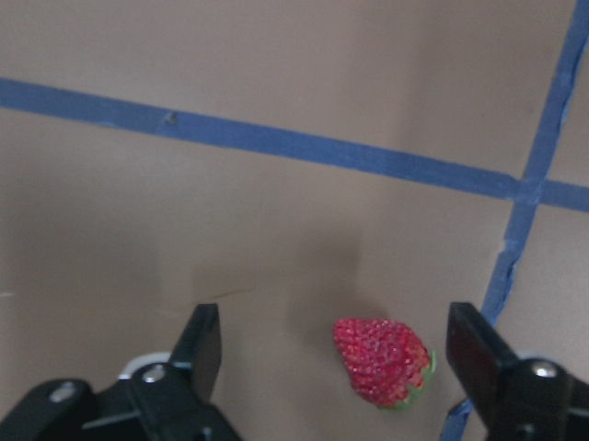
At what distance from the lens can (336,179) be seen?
0.16 m

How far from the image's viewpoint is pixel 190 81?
0.15 meters

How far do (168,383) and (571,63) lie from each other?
0.17m

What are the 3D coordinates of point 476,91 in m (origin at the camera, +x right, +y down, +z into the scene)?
(0.064, -0.047, 0.158)

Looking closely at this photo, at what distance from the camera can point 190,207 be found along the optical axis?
158 mm

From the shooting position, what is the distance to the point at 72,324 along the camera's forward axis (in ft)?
0.54

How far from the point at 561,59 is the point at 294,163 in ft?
0.35

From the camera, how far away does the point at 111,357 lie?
16.8cm

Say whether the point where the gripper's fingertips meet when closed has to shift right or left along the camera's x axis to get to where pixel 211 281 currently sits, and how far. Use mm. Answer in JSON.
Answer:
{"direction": "left", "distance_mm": 46}

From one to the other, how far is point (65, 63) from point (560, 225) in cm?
19.4

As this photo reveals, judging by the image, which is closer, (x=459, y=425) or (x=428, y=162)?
(x=428, y=162)

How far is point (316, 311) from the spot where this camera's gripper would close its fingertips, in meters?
0.01

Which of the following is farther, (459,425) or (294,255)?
(459,425)

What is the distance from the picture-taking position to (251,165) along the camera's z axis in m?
0.16

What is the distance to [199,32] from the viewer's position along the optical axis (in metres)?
0.15

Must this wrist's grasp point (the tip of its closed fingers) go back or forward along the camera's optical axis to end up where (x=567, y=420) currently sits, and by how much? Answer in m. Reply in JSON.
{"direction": "back", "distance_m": 0.071}

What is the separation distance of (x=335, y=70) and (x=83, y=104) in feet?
0.29

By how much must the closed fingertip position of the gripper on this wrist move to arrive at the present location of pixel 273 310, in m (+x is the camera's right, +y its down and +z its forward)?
(-0.023, -0.002, 0.011)

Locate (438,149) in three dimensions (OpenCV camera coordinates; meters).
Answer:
(0.051, -0.026, 0.162)

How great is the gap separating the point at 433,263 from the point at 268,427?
98 mm

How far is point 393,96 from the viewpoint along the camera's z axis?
0.511 feet

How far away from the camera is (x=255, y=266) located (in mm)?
165

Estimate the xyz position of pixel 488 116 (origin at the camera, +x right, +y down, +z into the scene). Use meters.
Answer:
(0.069, -0.038, 0.161)

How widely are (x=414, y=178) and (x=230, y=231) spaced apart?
72mm
